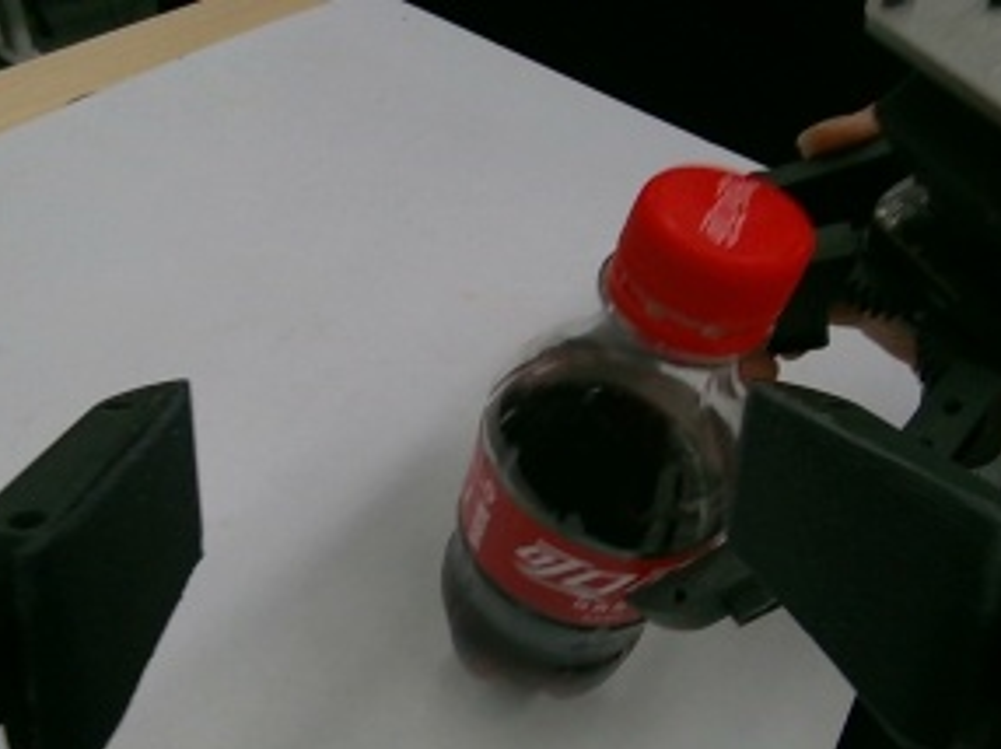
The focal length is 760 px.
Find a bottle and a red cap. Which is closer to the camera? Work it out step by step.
Bottle: at (593, 498), depth ≈ 15.7 cm
Red cap: at (712, 253), depth ≈ 12.3 cm
Depths: 12.3 < 15.7
Closer: red cap
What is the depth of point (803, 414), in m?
0.088
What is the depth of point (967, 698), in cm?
7.0
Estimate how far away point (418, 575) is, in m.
0.286
